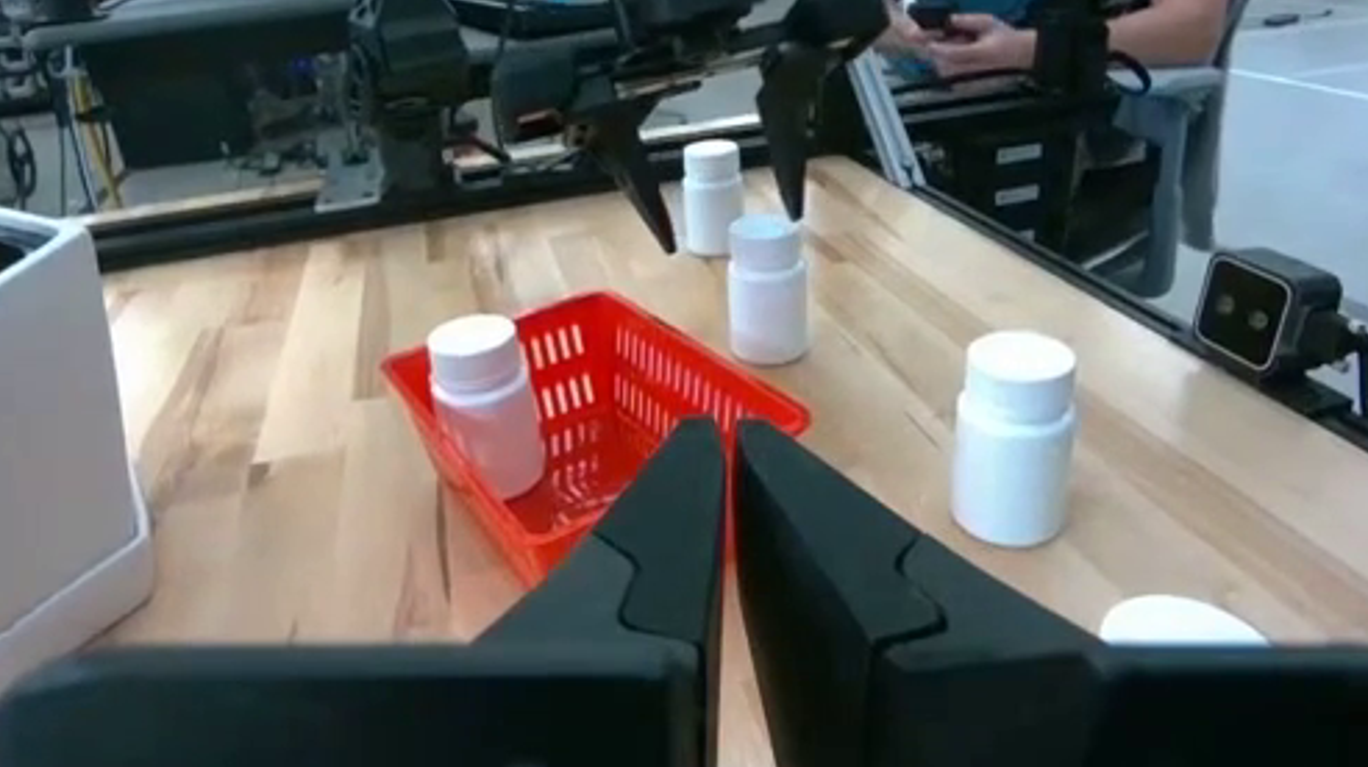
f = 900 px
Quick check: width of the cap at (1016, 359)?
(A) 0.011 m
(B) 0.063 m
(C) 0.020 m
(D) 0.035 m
D

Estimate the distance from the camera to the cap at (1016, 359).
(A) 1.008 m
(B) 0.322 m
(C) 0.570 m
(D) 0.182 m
B

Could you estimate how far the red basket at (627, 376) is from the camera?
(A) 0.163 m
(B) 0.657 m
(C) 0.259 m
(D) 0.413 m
D

